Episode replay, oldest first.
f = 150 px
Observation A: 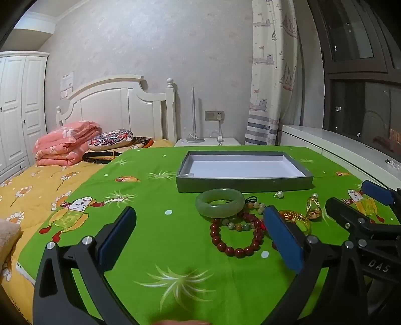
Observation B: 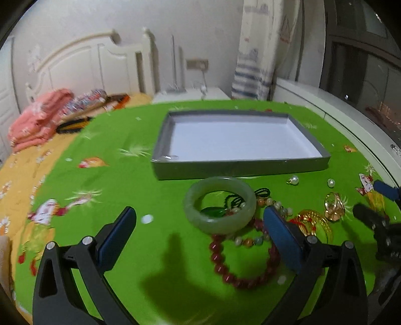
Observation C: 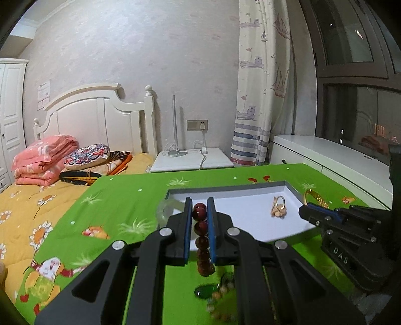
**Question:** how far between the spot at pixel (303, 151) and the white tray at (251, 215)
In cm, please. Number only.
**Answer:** 46.2

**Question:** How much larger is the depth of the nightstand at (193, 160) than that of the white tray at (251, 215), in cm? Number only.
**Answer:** 76.2

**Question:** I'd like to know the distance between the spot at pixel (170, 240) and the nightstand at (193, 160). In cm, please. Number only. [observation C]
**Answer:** 98.1

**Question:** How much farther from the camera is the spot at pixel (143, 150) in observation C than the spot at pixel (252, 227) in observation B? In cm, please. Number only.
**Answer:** 110.0

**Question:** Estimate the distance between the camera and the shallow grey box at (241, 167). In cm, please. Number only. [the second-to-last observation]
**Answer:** 19.8

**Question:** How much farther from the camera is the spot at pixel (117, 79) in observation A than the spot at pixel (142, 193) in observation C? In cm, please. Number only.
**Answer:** 75.6

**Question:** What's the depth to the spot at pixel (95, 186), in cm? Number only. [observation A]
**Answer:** 31.2

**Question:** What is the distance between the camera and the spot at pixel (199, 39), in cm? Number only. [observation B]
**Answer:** 90.2

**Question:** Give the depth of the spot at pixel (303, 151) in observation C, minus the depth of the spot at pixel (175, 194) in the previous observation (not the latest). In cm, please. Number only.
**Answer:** 36.2

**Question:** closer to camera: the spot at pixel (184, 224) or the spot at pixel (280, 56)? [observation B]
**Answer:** spot at pixel (184, 224)

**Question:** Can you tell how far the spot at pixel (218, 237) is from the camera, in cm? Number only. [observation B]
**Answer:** 14.0

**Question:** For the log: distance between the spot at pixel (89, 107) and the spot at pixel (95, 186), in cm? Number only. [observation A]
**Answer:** 144.7

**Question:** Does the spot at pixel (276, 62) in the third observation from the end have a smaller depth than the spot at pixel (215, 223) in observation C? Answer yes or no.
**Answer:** no

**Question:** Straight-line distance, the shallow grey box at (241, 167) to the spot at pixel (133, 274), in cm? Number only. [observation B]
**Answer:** 17.9

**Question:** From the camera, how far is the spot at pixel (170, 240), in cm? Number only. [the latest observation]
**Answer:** 6.8

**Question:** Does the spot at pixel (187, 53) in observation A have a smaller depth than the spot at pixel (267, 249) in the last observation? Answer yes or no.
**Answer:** no

